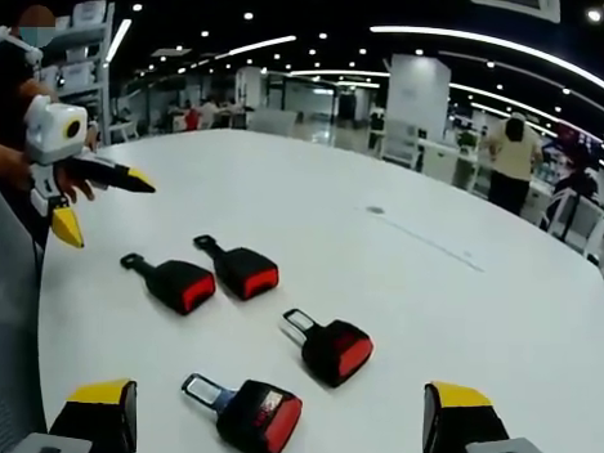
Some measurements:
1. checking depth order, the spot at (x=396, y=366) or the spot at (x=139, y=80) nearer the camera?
the spot at (x=396, y=366)
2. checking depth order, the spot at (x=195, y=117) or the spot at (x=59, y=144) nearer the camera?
the spot at (x=59, y=144)
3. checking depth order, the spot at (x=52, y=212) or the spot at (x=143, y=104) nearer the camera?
the spot at (x=52, y=212)
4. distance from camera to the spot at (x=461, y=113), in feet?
15.5 feet
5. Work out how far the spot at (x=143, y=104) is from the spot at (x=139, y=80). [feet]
2.3 feet
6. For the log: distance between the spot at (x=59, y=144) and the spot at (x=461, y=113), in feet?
20.6 feet
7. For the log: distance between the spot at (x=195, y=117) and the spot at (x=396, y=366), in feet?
19.1 feet
